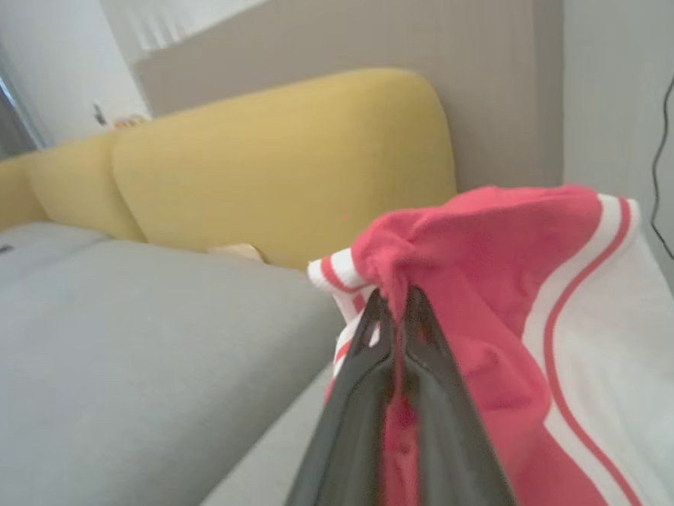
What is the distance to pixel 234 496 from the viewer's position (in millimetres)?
350

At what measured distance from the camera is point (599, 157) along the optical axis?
778 mm

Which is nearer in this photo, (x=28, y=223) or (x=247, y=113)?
(x=247, y=113)

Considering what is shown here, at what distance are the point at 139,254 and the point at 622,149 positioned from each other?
127.7 centimetres

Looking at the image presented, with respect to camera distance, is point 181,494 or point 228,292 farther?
point 228,292

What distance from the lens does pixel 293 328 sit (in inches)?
24.34

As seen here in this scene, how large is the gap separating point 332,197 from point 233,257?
1.266 feet

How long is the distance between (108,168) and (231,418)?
48.02 inches

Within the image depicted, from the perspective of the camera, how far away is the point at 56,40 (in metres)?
1.926

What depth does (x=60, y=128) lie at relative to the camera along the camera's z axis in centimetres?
249.1

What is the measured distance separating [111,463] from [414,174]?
2.008 feet

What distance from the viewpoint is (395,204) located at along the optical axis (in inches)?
26.18

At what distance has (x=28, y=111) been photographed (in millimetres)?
2748

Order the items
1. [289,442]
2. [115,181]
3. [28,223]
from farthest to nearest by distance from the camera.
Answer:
[28,223]
[115,181]
[289,442]

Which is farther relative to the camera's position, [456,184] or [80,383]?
[456,184]

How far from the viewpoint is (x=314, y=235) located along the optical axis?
2.589ft

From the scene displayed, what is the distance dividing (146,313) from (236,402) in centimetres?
32.5

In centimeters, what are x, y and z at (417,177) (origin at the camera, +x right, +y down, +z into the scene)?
(15.2, -14.4, 69.4)

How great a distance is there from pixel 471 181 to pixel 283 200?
1.395ft

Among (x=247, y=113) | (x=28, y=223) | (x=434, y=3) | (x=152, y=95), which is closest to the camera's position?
(x=434, y=3)

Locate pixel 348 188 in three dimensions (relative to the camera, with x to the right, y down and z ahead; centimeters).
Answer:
(2.1, -11.6, 67.0)

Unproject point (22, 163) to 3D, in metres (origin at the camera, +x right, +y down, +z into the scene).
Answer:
(-1.720, -0.490, 2.260)

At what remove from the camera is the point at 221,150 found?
88.8cm
